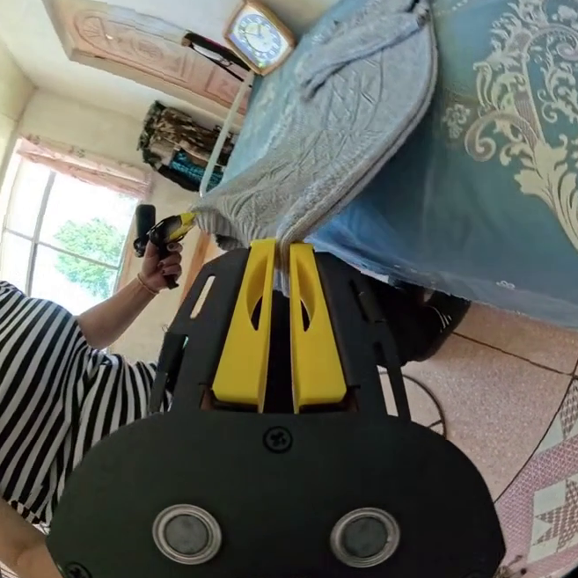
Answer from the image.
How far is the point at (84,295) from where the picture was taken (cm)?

280.3 cm

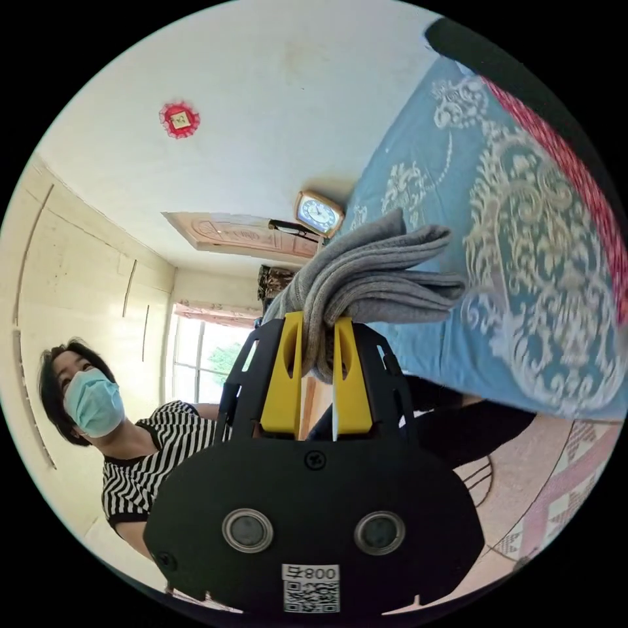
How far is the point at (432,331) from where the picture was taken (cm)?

31.3 cm

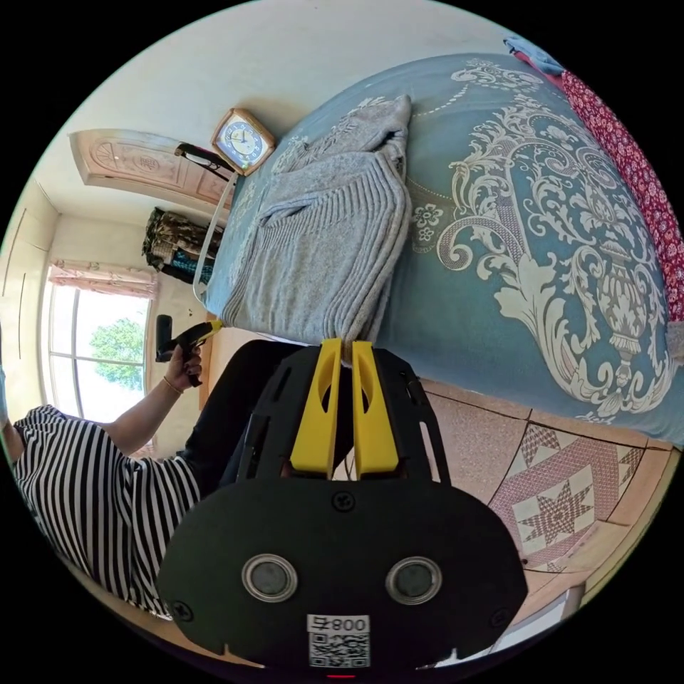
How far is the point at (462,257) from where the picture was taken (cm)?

16.2 cm

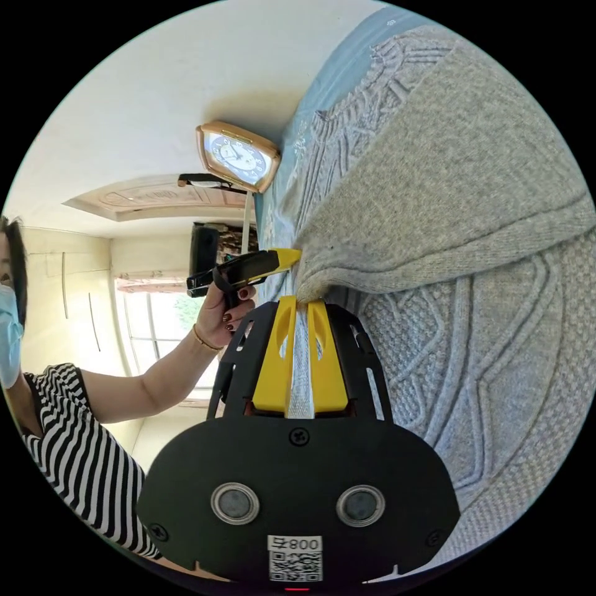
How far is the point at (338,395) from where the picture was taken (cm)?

6.2 cm

